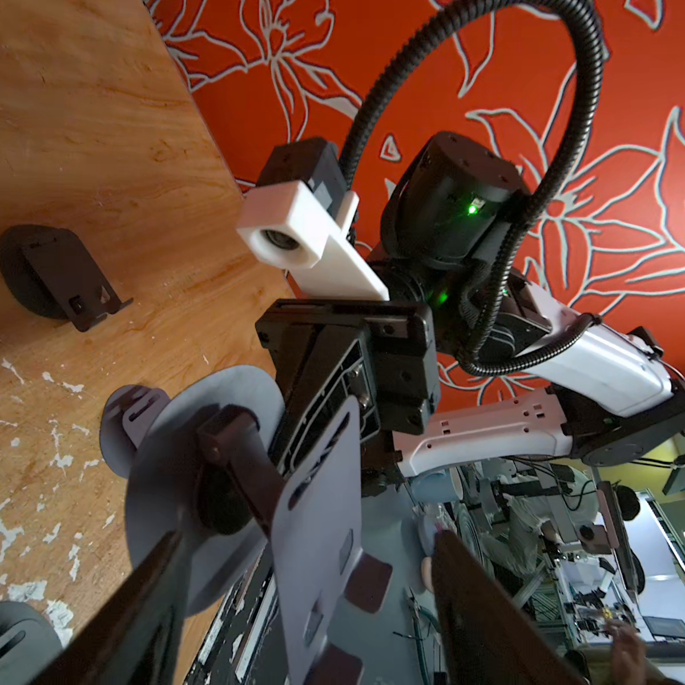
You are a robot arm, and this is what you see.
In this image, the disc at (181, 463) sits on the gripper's left.
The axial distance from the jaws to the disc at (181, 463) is 36mm.
